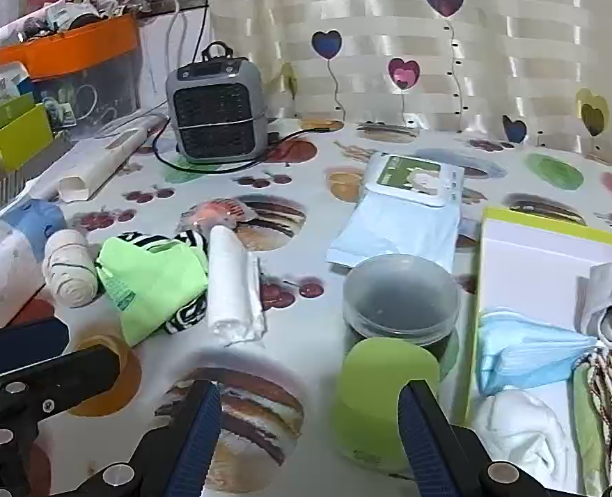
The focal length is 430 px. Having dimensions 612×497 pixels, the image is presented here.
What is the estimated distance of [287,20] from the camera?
614 mm

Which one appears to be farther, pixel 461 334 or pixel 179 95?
pixel 179 95

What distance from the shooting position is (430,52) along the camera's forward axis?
0.60 metres

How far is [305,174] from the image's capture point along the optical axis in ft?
1.65

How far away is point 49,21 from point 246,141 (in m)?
0.48

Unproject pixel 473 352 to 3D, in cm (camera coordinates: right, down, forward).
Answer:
(9.8, 5.9, 23.2)

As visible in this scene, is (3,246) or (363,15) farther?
(363,15)

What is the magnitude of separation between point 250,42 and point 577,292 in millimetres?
586

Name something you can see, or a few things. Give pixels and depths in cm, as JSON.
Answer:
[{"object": "lime green plastic jar", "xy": [381, 401], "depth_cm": 18.3}, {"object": "dark lidded tub", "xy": [402, 307], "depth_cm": 23.3}, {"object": "white cloth", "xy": [524, 436], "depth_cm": 16.4}, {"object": "blue face mask", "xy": [524, 356], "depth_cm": 22.6}]

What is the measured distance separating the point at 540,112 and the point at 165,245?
1.902 ft

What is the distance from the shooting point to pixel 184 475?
0.261 ft

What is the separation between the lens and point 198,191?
48.7 cm

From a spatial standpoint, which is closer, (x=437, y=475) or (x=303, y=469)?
(x=437, y=475)

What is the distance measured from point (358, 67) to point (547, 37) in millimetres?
298

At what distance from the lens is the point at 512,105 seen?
587mm

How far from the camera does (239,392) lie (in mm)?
260

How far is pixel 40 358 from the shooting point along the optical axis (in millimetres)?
160

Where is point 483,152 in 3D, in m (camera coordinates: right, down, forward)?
(0.245, -0.136, 0.550)
